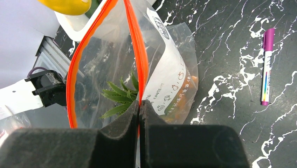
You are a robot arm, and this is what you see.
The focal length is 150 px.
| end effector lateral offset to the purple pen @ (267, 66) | 23 cm right |
